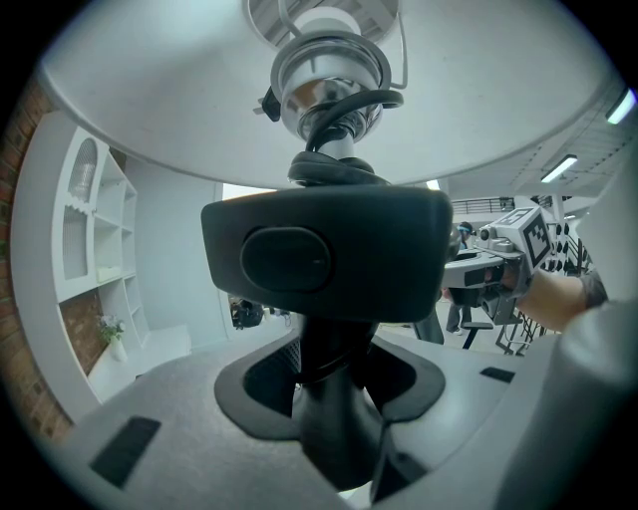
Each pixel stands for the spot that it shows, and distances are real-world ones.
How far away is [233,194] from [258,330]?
190.2cm

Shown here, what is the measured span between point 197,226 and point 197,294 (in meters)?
0.724

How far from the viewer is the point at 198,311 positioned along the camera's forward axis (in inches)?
51.37

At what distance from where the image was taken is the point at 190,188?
123.7cm

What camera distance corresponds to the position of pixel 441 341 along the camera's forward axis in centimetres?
89.8

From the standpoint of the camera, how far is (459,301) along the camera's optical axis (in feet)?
0.541

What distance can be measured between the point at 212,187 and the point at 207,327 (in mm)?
1587

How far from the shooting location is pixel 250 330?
5.761ft

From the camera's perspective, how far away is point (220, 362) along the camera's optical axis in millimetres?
1411

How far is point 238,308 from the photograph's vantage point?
5.787 ft

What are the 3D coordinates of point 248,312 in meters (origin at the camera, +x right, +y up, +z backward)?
(-0.967, -0.735, -1.779)

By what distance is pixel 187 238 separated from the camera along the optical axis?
1.250 meters

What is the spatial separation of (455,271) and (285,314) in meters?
2.335

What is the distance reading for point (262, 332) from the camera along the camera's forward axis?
1882 millimetres

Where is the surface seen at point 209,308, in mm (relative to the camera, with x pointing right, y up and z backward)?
(-1261, -586, -1402)

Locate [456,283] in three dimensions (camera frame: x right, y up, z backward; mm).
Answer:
(162, -34, -148)
